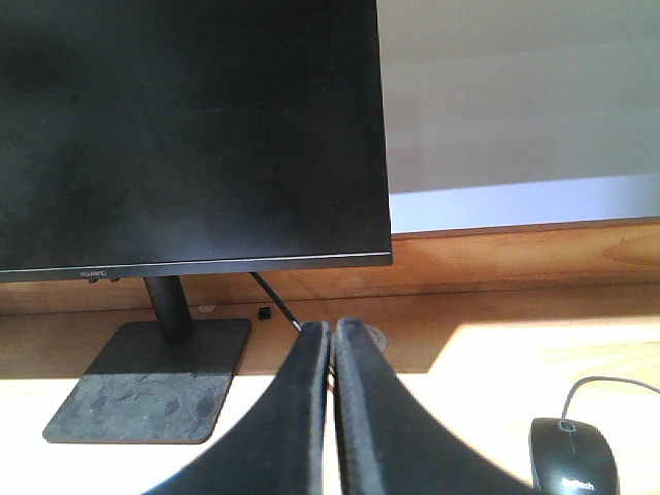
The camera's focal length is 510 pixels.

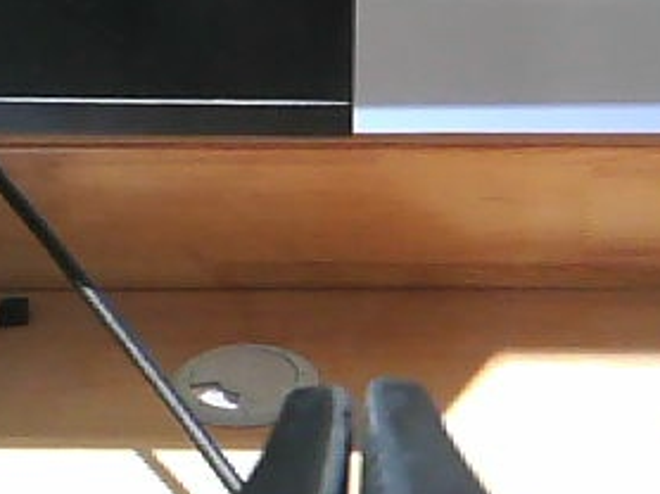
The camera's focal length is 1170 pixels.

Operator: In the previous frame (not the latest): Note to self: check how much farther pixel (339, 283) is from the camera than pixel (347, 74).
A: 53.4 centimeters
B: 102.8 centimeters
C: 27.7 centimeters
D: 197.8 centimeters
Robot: C
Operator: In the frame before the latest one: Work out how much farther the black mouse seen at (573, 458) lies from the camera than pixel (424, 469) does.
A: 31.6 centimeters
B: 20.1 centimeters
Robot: A
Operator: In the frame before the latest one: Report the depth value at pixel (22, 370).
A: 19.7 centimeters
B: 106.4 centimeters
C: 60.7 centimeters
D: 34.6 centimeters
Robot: C
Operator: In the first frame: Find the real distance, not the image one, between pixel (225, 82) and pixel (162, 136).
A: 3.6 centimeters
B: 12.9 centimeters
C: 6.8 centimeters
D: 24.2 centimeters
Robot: C
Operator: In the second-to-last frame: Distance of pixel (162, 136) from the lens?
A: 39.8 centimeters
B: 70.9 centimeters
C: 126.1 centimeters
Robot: A
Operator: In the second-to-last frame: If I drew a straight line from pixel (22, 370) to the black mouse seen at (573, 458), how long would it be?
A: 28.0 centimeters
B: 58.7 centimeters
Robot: B
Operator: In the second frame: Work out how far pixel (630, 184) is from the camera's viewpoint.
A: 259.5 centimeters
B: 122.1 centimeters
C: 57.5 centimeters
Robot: C
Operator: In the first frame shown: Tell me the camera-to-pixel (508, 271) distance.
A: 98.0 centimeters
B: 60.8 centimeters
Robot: B
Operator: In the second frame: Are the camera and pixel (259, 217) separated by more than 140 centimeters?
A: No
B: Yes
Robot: A
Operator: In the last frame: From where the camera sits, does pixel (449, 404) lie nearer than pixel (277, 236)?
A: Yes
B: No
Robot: A
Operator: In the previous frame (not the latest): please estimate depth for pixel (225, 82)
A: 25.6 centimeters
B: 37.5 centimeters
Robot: B
